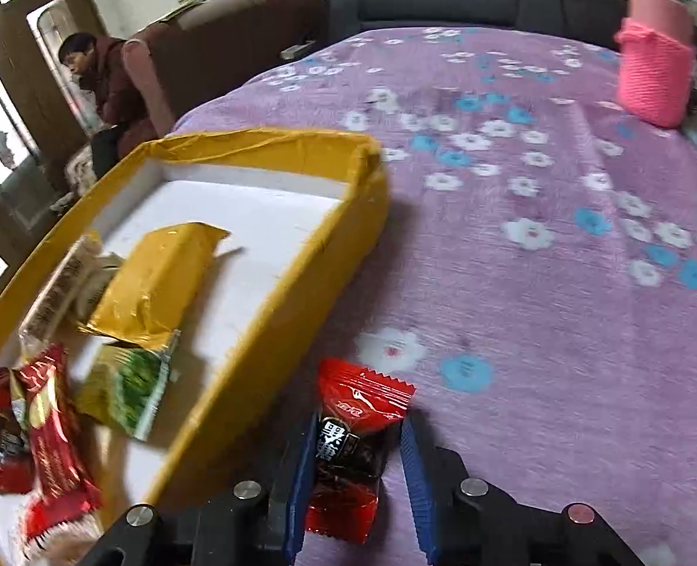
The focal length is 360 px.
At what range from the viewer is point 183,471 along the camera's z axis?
0.296 feet

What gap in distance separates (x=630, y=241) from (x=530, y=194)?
0.215ft

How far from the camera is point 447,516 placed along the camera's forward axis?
0.211ft

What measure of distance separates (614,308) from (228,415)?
168mm

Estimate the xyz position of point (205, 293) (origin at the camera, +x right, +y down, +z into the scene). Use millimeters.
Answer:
(-76, 4, 184)

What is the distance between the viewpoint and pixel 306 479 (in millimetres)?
84

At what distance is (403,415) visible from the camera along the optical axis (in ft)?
0.366

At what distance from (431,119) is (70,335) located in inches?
11.58

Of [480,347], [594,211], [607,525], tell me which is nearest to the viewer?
[607,525]

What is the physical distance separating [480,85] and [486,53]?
143 millimetres

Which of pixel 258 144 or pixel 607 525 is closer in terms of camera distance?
pixel 607 525

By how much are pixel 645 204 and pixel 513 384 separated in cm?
16.4

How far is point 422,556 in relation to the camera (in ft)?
0.301

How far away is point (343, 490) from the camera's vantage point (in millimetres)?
98

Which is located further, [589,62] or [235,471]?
[589,62]

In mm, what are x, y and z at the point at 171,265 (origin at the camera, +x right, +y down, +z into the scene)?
(-86, -10, 162)

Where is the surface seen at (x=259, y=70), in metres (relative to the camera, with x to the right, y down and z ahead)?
(-0.369, -0.894, 1.293)

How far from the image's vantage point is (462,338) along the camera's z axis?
0.467ft

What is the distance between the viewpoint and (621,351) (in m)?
0.122

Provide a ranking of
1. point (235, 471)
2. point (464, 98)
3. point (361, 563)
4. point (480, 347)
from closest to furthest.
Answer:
point (361, 563), point (235, 471), point (480, 347), point (464, 98)

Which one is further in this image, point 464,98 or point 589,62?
point 589,62

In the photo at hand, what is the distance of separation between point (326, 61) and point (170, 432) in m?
0.459

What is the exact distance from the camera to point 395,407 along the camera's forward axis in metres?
0.114
